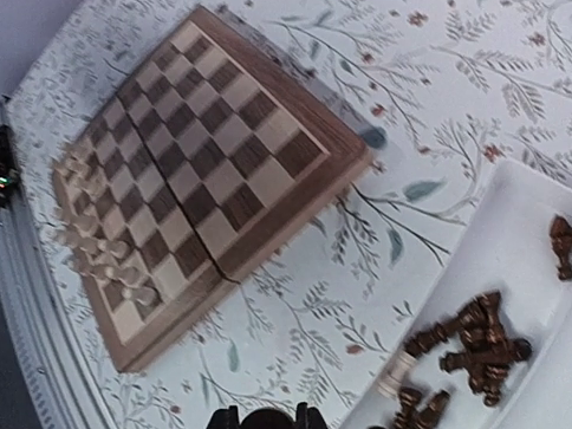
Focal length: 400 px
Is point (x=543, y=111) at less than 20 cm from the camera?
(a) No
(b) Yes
a

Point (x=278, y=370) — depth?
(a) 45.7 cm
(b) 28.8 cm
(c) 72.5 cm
b

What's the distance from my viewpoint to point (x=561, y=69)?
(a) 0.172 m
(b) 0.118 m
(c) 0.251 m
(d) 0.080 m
c

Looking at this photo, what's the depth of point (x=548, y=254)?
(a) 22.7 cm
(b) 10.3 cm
a

